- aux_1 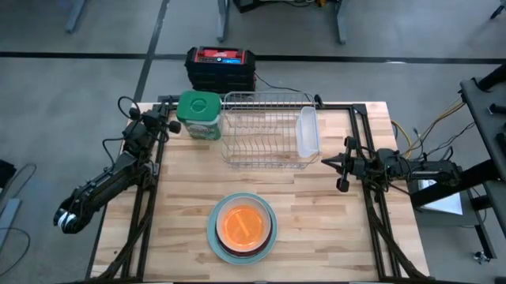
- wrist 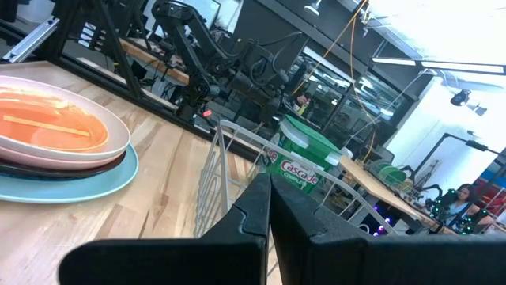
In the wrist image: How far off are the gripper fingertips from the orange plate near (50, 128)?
39.7 cm
